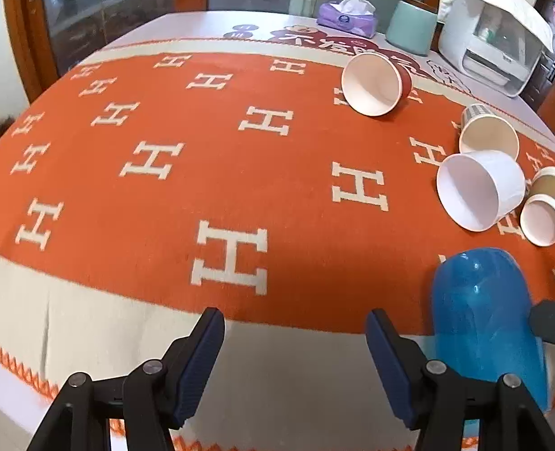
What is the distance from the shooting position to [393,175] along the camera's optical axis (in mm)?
233

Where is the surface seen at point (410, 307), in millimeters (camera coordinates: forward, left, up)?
(161, -86, -53)

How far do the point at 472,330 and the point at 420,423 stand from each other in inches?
3.16

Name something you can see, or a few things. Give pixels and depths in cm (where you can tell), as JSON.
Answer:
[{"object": "translucent blue cup", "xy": [488, 328], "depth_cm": 10.1}, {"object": "teal container", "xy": [409, 26], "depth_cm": 47.1}, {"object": "white appliance", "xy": [493, 35]}, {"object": "orange table cloth", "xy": [222, 170], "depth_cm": 21.5}, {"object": "tissue box", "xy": [346, 20], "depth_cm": 50.8}]

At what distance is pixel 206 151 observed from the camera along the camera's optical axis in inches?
8.97

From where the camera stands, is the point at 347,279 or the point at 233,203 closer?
the point at 347,279

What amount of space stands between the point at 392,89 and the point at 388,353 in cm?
27.1

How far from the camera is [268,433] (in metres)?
0.113

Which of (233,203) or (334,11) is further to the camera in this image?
(334,11)

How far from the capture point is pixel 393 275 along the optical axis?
17.4 centimetres

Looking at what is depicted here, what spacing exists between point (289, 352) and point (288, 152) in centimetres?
16.3

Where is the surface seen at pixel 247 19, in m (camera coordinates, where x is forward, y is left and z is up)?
(0.535, 0.083, 0.501)

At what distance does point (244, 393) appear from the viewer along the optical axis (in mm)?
126

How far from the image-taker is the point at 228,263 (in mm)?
170

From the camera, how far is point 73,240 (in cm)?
16.7

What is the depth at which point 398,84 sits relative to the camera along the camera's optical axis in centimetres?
24.5

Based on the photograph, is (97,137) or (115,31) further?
(115,31)

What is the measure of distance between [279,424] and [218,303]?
7.7 centimetres
